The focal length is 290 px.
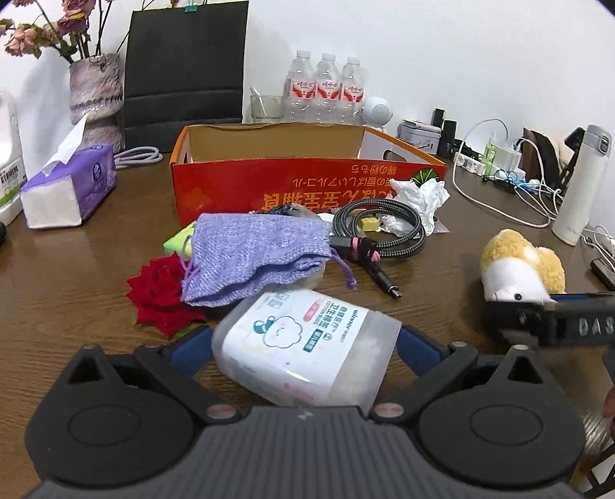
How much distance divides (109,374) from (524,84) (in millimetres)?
1299

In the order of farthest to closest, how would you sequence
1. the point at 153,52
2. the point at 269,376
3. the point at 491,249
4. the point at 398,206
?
the point at 153,52
the point at 398,206
the point at 491,249
the point at 269,376

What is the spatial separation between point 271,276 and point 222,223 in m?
0.068

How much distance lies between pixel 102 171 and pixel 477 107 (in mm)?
1038

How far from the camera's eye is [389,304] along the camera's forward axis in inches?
8.59

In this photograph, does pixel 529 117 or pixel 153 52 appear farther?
pixel 529 117

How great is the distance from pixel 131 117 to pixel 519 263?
663 millimetres

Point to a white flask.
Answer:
(580, 184)

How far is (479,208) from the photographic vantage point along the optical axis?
0.426 meters

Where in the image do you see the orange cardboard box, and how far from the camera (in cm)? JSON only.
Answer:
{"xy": [308, 180], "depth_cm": 28.6}

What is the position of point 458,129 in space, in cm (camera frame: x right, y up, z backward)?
(50.1, 42.5, -78.7)

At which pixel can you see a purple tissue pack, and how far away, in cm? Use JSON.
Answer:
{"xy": [69, 188], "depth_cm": 23.7}

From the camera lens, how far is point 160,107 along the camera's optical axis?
470 millimetres

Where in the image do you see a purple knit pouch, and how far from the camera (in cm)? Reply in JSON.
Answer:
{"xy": [254, 253], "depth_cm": 15.9}

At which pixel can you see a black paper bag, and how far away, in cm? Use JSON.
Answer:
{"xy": [185, 69], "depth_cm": 44.5}

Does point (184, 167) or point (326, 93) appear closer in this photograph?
point (184, 167)

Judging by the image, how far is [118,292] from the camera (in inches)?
7.71

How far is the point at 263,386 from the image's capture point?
123 mm

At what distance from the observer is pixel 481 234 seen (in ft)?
1.124

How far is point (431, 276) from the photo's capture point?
25.4 cm

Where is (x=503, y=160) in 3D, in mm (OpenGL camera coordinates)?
(543, 269, -625)

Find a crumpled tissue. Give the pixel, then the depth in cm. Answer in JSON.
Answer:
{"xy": [419, 200], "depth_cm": 28.4}

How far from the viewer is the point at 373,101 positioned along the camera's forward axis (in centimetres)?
63.3
